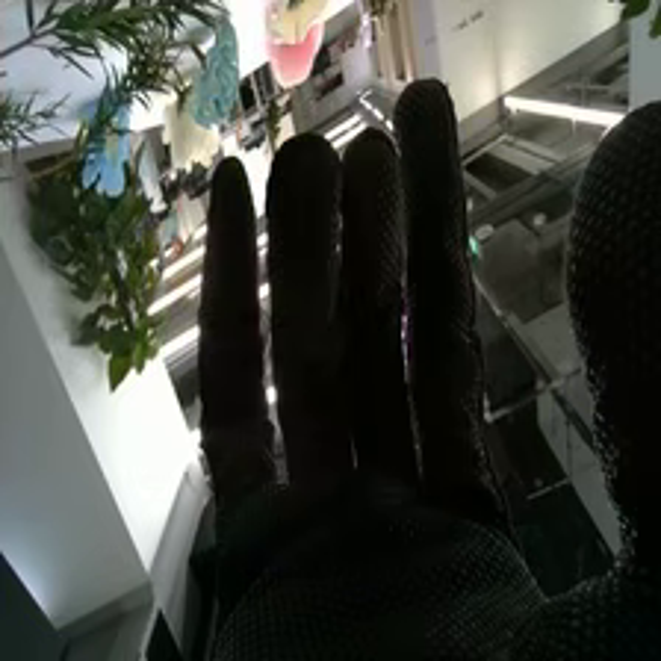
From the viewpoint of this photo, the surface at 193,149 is 30 centimeters away.
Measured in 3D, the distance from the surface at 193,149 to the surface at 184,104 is 2 centimeters.
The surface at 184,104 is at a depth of 30 centimeters.
